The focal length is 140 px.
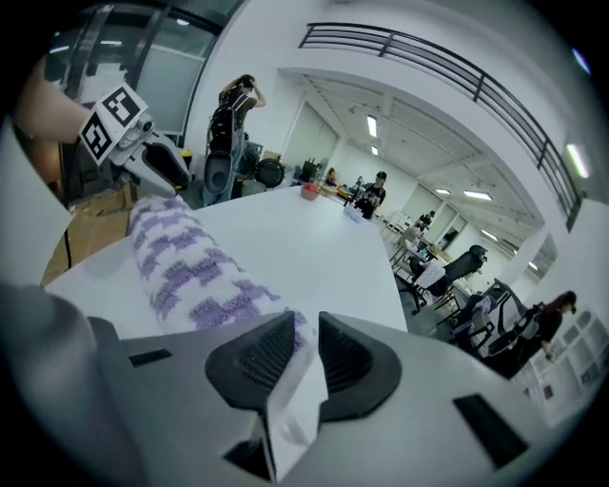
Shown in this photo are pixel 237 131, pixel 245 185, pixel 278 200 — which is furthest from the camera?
pixel 245 185

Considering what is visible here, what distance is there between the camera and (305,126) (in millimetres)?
3863

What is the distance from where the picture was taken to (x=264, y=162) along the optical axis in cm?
207.9

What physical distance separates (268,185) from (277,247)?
223.7 cm

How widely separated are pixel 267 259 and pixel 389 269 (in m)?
0.43

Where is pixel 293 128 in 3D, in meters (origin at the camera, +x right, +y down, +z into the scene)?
(-0.388, -3.268, 3.508)

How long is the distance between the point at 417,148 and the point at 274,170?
403.0 centimetres

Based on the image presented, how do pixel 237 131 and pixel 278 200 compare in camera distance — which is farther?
pixel 237 131

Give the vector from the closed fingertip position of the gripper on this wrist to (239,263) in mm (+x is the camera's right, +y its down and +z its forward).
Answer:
(-118, -13, 143)

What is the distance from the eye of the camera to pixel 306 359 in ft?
0.52

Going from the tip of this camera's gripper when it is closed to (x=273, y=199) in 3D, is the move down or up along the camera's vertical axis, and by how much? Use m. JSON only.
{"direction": "up", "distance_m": 0.230}

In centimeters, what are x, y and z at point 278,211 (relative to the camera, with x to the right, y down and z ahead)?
(-10.0, -10.8, 49.2)

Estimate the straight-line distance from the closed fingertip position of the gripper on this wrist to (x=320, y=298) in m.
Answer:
0.17

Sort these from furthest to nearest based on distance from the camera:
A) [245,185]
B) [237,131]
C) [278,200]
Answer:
1. [245,185]
2. [237,131]
3. [278,200]

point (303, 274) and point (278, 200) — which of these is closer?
point (303, 274)

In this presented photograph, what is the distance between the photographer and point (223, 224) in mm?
318

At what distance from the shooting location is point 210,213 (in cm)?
33.1

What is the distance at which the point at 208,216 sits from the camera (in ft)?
1.05

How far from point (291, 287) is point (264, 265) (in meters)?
0.07

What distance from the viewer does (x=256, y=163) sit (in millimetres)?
2107

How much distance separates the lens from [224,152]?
1.25 m

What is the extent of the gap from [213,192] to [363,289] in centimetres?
184.0

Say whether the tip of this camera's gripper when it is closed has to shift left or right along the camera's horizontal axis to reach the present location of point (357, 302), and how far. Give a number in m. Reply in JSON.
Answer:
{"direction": "right", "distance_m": 0.114}

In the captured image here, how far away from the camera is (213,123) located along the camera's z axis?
998 millimetres

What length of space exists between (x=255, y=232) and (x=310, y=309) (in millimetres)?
224

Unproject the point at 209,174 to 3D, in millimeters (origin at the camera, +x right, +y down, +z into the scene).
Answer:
(-1114, -780, 1381)
